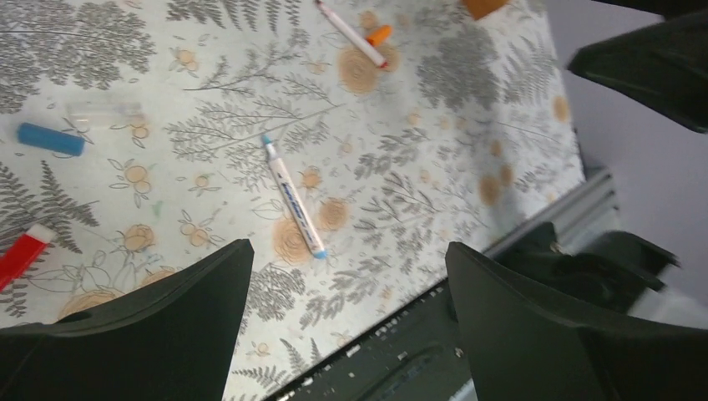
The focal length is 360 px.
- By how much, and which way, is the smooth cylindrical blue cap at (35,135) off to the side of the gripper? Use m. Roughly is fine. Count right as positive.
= -0.19
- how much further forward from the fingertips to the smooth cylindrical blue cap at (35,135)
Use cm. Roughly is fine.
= 9
